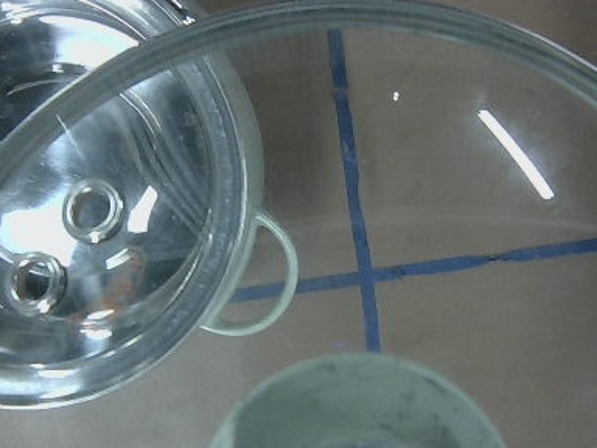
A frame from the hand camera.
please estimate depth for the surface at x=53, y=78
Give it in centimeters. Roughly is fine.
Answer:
45 centimeters
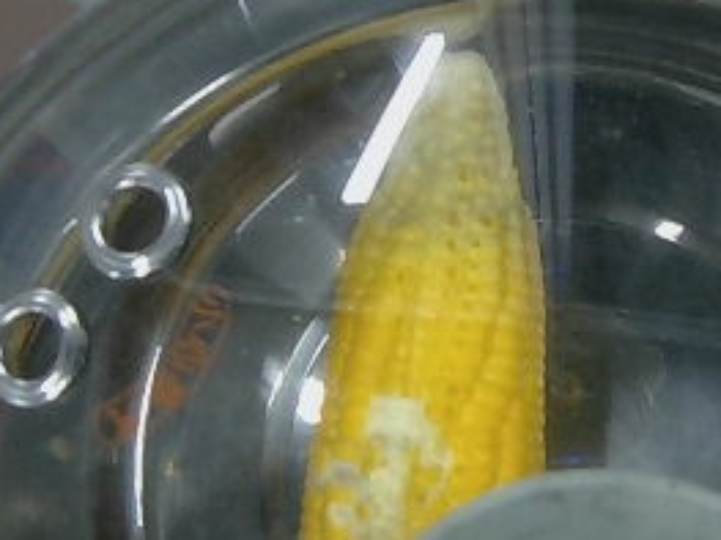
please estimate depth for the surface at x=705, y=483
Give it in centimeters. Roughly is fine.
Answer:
29 centimeters
